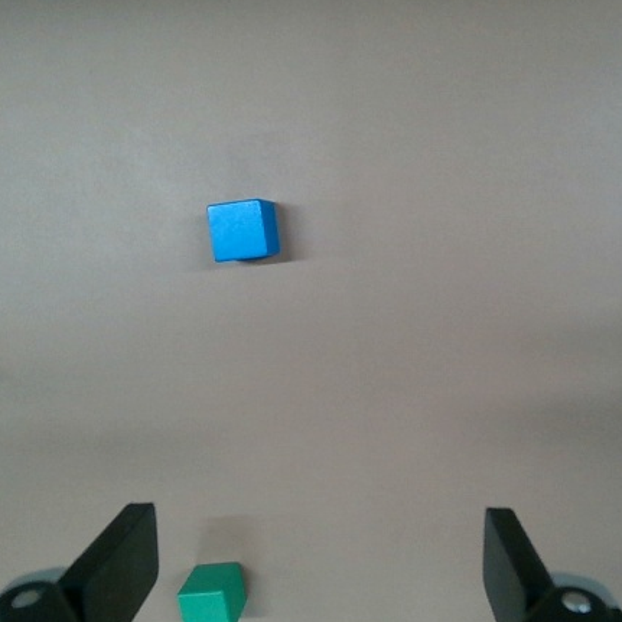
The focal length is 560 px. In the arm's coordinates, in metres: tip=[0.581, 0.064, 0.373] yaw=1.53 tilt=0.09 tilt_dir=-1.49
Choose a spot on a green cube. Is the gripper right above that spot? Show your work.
Green cube: pixel (211, 599)
Going straight down, the gripper lands at: (384, 330)
Error right in the picture ~ -0.166 m
Error up in the picture ~ -0.252 m
Picture right, in the arm's axes = (cos(yaw), sin(yaw)) = (cos(1.53), sin(1.53)) = (0.041, 0.999)
Picture up, in the arm's axes = (-sin(yaw), cos(yaw)) = (-0.999, 0.041)
Move = error right * picture right + error up * picture up = -0.166 * (0.041, 0.999) + (-0.252) * (-0.999, 0.041) = (0.245, -0.176) m
Target = tip + move = (0.581, 0.064) + (0.245, -0.176) = (0.826, -0.112) m
Length of the move = sqrt(0.245**2 + (-0.176)**2) = 0.302 m
Lined up (within 0.02 m)? 0.302 >= 0.02, so no
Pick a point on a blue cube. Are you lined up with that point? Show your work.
Blue cube: pixel (243, 231)
Going straight down, the gripper lands at: (384, 330)
Error right in the picture ~ -0.117 m
Error up in the picture ~ 0.094 m
Picture right, in the arm's axes = (cos(yaw), sin(yaw)) = (cos(1.53), sin(1.53)) = (0.041, 0.999)
Picture up, in the arm's axes = (-sin(yaw), cos(yaw)) = (-0.999, 0.041)
Move = error right * picture right + error up * picture up = -0.117 * (0.041, 0.999) + 0.094 * (-0.999, 0.041) = (-0.099, -0.113) m
Target = tip + move = (0.581, 0.064) + (-0.099, -0.113) = (0.482, -0.049) m
Length of the move = sqrt((-0.099)**2 + (-0.113)**2) = 0.150 m
Lined up (within 0.02 m)? 0.150 >= 0.02, so no
